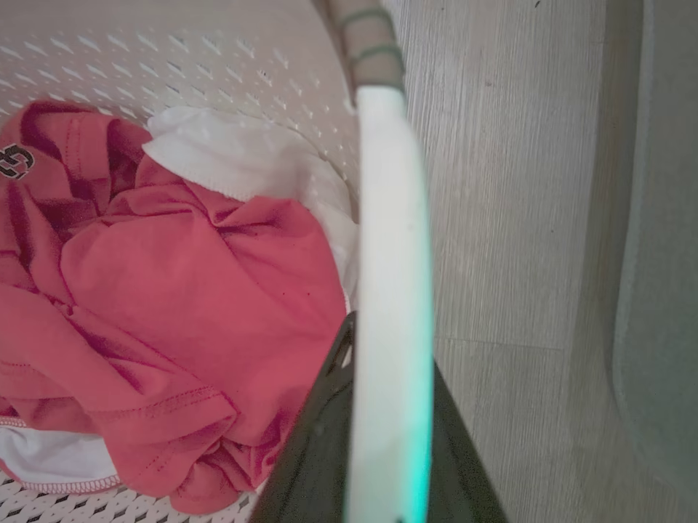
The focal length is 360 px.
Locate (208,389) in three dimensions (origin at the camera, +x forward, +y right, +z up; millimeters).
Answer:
(158, -60, -55)

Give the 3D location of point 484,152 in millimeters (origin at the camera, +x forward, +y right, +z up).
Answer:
(365, 142, 115)

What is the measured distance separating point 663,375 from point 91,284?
0.918 feet

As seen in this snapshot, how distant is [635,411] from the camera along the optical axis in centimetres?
19.4

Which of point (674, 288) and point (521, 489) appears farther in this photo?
point (521, 489)

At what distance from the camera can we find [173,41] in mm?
143

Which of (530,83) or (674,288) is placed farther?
(530,83)

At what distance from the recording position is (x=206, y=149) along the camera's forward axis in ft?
0.54

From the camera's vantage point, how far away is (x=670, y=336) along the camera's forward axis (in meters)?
0.17

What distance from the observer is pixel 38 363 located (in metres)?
0.15

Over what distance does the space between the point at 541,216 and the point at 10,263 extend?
1.295 feet

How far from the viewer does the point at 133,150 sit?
18.7cm

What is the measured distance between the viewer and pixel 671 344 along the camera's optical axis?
0.559ft

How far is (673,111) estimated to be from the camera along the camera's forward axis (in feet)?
0.59

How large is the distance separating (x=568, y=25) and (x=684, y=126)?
0.858 ft

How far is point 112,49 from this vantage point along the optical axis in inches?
6.05

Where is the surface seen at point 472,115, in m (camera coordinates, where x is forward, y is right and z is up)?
(0.370, 0.131, 0.155)

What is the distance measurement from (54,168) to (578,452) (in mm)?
464

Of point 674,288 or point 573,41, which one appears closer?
point 674,288

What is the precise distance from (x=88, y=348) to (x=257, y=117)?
0.12 metres

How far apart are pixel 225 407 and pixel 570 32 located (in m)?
0.46
